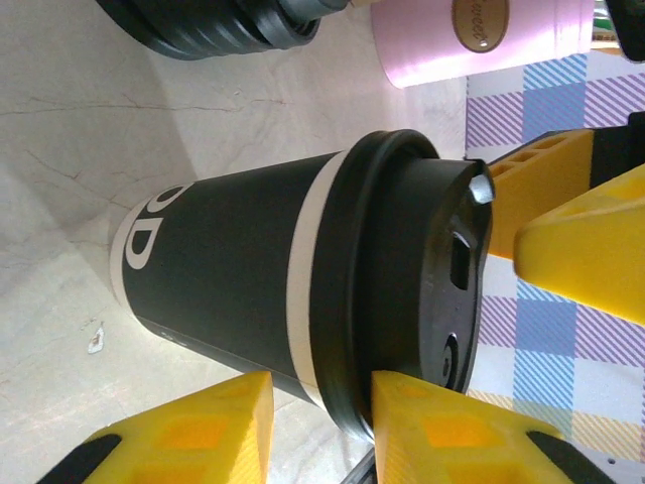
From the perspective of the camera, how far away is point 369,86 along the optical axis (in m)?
0.334

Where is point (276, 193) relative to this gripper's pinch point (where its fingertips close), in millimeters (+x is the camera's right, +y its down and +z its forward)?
(-11, -48, 12)

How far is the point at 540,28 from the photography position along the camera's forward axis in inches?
11.14

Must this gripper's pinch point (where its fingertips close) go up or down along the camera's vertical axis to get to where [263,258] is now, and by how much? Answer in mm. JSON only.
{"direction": "up", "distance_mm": 31}

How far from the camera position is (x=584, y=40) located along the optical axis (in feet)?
0.927

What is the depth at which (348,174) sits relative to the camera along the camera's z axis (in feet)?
0.300

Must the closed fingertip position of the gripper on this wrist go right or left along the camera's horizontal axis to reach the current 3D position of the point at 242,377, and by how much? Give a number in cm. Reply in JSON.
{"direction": "left", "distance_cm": 1.7}

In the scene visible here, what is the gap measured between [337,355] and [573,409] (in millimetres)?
738

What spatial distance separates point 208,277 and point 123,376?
0.261 ft

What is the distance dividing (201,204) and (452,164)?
76mm

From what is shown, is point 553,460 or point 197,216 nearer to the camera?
point 553,460

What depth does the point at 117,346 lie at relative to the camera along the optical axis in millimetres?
154

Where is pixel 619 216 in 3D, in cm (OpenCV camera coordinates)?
(6.7, -0.6, 8.7)

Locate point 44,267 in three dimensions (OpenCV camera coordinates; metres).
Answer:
(-0.091, 0.008, 0.131)

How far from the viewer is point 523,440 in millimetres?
61

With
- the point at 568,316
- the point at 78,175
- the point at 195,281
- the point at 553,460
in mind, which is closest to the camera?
the point at 553,460

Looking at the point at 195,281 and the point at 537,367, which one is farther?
the point at 537,367

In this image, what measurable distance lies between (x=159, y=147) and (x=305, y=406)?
19.3cm

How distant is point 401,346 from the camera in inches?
3.33

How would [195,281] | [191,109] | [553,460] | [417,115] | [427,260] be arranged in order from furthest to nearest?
1. [417,115]
2. [191,109]
3. [195,281]
4. [427,260]
5. [553,460]

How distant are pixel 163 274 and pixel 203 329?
0.023 metres

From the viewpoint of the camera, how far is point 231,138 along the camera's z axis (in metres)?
0.201

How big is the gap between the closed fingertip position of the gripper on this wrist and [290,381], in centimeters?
0.8

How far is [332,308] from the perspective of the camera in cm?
8.2

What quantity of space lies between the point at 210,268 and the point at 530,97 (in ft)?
2.348

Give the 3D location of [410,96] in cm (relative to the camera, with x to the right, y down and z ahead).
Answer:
(10.0, -15.6, 41.8)

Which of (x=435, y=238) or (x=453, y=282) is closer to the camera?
(x=435, y=238)
